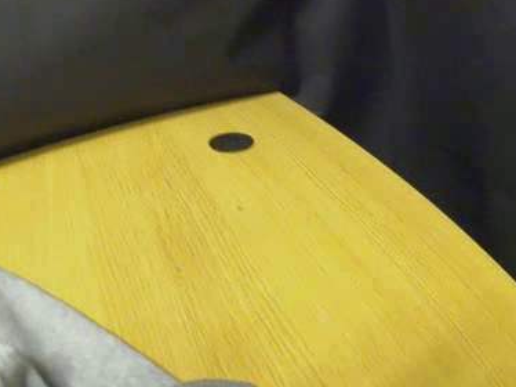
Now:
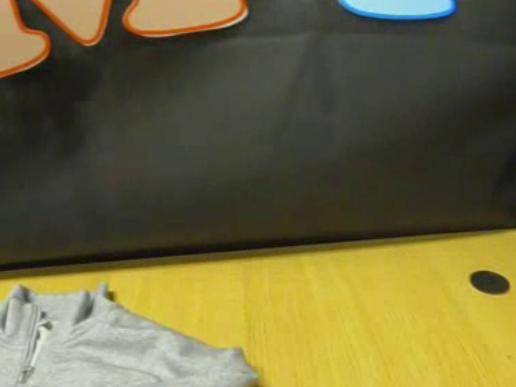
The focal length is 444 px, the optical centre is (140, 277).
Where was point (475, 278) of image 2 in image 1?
[215, 141]
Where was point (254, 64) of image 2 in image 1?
out of view
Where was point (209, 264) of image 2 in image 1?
out of view
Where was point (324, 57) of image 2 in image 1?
out of view
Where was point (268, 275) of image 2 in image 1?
[2, 184]
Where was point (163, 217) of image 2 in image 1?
out of view
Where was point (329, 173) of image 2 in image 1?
[43, 77]
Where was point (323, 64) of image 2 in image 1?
out of view
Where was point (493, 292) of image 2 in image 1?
[233, 150]
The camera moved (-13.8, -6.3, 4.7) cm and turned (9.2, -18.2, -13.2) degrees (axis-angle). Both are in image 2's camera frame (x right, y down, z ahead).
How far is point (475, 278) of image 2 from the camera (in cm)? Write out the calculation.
In image 1: (215, 141)
Lens distortion: too large to triangulate
Depth by eye ≈ 44.8 cm
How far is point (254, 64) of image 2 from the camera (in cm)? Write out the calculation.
In image 1: out of view, so can't triangulate
Depth by eye ≈ 47.5 cm
